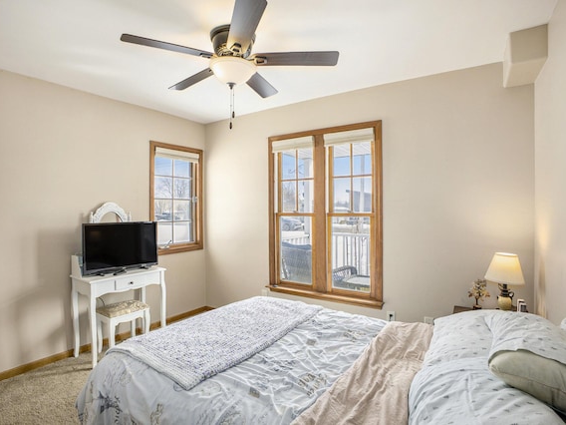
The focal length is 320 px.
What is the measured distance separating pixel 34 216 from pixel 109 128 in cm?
122

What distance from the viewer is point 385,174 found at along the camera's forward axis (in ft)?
10.8

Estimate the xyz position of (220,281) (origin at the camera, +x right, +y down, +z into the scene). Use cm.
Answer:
(-89, 98, 452)

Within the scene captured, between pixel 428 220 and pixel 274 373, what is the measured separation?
217 centimetres

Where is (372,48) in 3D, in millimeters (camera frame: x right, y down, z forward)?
(695, -1280, 2517)

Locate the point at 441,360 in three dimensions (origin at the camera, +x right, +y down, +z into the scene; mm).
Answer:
(681, 635, 1392)

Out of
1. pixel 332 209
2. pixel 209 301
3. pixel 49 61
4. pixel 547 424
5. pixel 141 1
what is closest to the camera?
pixel 547 424

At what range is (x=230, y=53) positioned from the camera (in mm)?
2013

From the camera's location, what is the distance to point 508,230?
2.73m

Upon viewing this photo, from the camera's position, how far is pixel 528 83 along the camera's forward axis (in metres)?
2.64

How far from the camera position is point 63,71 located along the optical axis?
282 cm

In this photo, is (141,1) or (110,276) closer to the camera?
(141,1)

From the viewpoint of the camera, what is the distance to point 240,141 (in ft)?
14.2

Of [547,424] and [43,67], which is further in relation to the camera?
[43,67]

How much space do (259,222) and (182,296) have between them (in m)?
1.47

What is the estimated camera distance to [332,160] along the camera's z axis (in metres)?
3.70

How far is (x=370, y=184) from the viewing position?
347 cm

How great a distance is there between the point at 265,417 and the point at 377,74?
2889 mm

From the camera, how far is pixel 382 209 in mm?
3304

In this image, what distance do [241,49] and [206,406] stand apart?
1.90m

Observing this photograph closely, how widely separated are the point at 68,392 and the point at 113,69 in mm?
2784

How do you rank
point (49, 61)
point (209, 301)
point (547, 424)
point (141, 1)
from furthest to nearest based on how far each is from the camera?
point (209, 301), point (49, 61), point (141, 1), point (547, 424)

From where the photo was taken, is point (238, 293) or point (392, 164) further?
point (238, 293)
